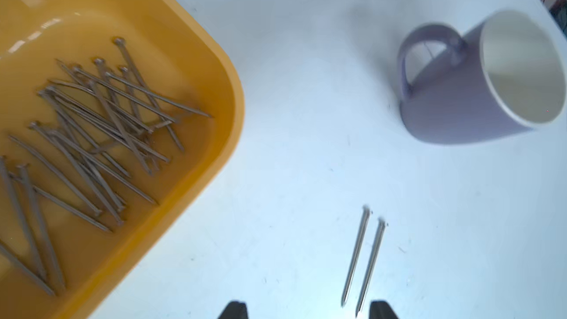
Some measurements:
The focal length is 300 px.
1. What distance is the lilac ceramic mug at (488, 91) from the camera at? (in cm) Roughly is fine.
19 cm
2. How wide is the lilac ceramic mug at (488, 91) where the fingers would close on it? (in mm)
73 mm
